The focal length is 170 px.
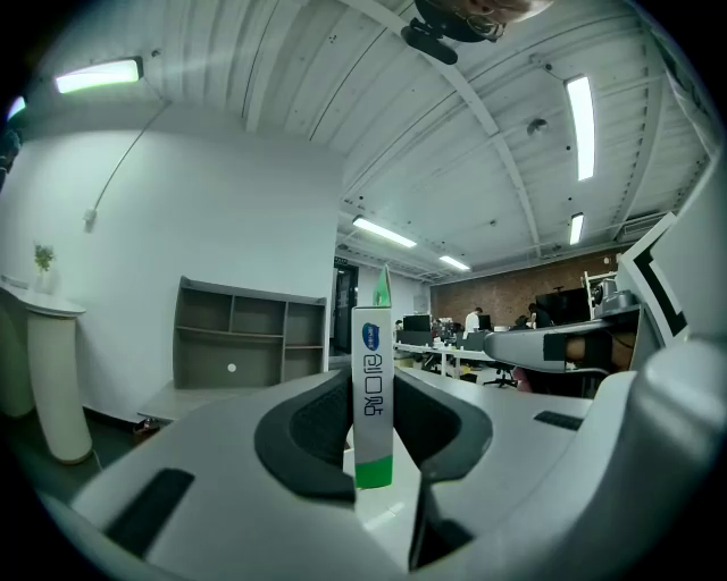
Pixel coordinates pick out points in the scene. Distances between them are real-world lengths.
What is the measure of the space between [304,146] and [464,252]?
3.844 m

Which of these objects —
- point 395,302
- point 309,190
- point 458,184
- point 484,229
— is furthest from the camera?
point 395,302

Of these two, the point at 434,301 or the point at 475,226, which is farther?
the point at 434,301

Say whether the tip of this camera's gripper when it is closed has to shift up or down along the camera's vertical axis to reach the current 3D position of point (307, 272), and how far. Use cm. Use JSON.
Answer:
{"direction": "up", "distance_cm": 15.3}

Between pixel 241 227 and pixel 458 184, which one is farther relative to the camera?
pixel 458 184

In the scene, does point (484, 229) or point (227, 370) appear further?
point (484, 229)

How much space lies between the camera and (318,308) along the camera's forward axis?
1.183 m

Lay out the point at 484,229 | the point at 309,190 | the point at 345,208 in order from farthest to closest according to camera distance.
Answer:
the point at 484,229, the point at 345,208, the point at 309,190

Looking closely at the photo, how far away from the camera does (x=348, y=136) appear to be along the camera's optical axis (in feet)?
4.339

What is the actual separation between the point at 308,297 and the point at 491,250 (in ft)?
13.769

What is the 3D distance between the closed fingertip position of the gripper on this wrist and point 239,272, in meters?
1.115

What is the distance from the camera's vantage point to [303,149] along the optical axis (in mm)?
1258

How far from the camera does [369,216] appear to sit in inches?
101.42

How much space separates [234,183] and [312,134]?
91.1 cm

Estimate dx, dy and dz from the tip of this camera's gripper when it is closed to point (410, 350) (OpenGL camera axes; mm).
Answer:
(784, -1041, -2692)

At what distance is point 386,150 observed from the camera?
1.464 meters

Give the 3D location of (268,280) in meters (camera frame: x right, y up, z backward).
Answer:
(-0.614, 0.039, -1.011)

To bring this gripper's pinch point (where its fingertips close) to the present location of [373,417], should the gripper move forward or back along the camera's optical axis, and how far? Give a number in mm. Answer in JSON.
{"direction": "back", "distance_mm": 20}

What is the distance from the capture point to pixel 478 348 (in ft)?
6.354

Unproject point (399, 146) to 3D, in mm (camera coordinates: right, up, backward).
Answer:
(344, 1402, -1412)

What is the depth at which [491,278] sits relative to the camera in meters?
4.241

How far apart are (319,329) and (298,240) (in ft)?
2.163

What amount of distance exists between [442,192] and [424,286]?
391.5cm

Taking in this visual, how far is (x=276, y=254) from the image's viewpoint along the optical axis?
1.057m

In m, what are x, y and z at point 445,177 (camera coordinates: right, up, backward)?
(0.976, 1.321, -1.746)

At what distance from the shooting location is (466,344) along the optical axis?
2074 millimetres

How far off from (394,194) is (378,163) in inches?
21.82
